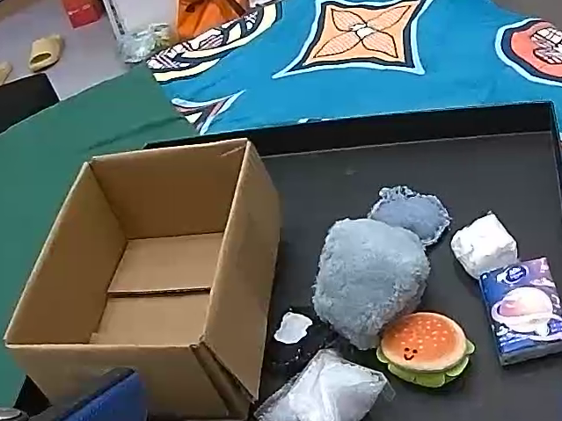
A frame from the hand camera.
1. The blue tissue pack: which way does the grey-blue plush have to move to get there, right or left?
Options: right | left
right
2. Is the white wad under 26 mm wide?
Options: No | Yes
No
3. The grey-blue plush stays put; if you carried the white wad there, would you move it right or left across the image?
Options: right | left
left
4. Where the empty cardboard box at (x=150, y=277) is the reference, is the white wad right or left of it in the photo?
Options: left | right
right
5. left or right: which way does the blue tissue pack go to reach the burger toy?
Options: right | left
left
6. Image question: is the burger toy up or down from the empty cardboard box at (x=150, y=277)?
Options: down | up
down
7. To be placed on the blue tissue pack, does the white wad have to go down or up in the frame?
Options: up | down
down
